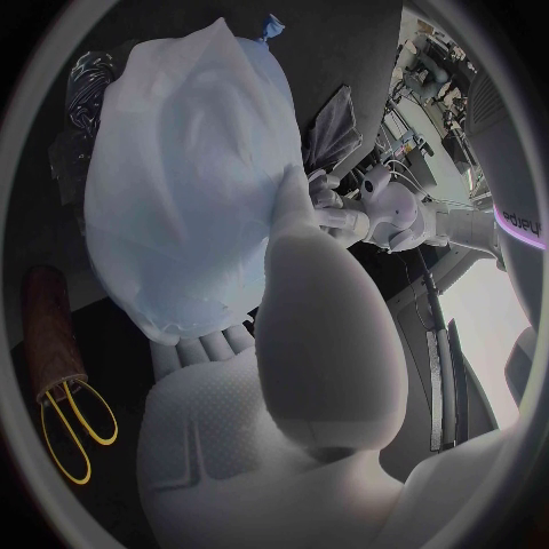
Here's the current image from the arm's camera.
So how far away from us is pixel [299, 119] in this picture in m? No need to be exact. Just the number.

0.19

